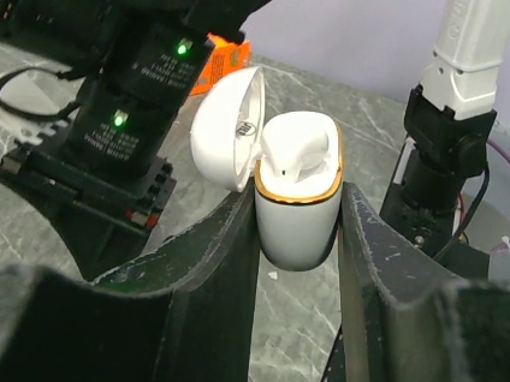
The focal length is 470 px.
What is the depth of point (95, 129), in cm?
28.3
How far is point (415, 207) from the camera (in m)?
0.533
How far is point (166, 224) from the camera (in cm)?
46.0
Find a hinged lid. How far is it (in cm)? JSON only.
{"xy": [225, 131], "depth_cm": 11.7}
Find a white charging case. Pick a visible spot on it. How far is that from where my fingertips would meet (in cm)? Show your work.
Where the fingertips would meet: pixel (303, 190), depth ≈ 14.9 cm
White charging case: pixel (292, 154), depth ≈ 11.7 cm
Ahead = object depth - fingertip depth = 11.7 - 14.9 = -3.2 cm
Right of the fingertips ≈ -0.1 cm
Down from the fingertips ≈ -1.3 cm
Straight-line distance = √(ahead² + right² + down²) = √((-3.2)² + (-0.1)² + (-1.3)²) = 3.5 cm
